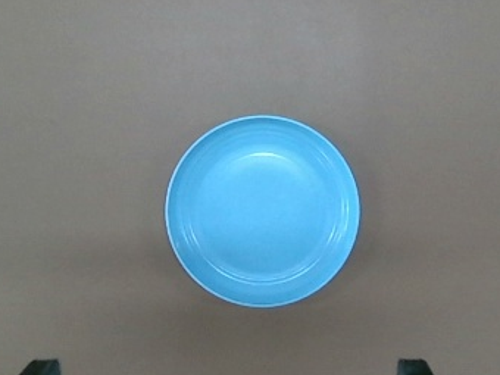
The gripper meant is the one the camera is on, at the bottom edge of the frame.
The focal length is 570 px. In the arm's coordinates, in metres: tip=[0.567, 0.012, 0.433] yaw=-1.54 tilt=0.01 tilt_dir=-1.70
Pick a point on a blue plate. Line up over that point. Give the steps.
Blue plate: pixel (263, 200)
Spot straight below the gripper: (253, 179)
Error right in the picture ≈ 0.010 m
Error up in the picture ≈ -0.022 m
Picture right, in the arm's axes = (cos(yaw), sin(yaw)) = (cos(-1.54), sin(-1.54)) = (0.031, -1.000)
Picture up, in the arm's axes = (-sin(yaw), cos(yaw)) = (1.000, 0.031)
Move = error right × picture right + error up × picture up = 0.010 × (0.031, -1.000) + (-0.022) × (1.000, 0.031) = (-0.022, -0.011) m
New position = tip + move = (0.567, 0.012) + (-0.022, -0.011) = (0.545, 0.001) m
Length of the move = √((-0.022)² + (-0.011)²) = 0.025 m
Lined up to begin with (within 0.02 m)? 0.025 ≥ 0.02, so no
